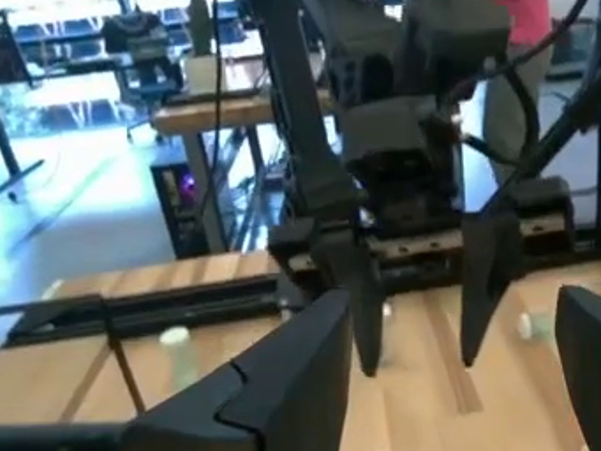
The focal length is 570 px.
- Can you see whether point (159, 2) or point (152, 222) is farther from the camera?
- point (159, 2)
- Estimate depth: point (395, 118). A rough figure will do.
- 30 centimetres
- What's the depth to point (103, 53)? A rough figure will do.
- 380 centimetres
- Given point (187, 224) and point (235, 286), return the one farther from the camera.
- point (187, 224)
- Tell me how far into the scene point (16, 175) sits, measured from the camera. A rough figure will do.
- 397 centimetres
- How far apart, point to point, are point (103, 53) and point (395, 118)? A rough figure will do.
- 385 centimetres
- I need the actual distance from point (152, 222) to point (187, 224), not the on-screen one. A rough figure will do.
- 61 centimetres
